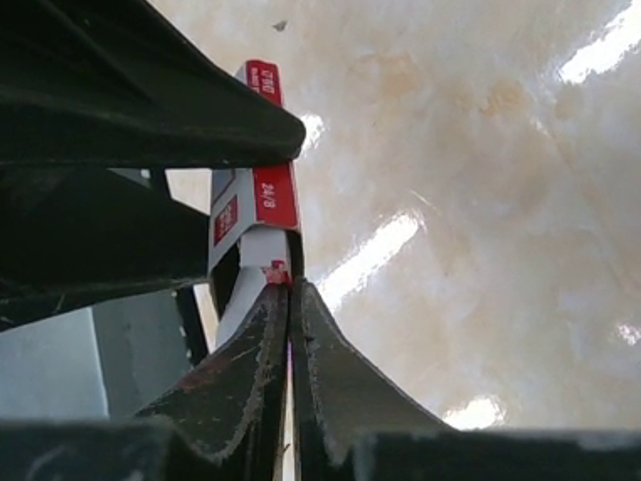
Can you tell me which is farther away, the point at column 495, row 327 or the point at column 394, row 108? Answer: The point at column 394, row 108.
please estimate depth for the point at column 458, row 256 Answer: Roughly 21.2 cm.
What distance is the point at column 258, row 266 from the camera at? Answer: Roughly 13.6 cm.
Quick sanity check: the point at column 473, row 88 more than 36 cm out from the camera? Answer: No.
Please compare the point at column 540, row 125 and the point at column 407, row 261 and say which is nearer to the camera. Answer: The point at column 540, row 125.
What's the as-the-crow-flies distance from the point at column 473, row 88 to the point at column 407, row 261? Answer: Roughly 6.2 cm.
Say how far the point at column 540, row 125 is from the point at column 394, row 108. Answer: Roughly 6.2 cm.
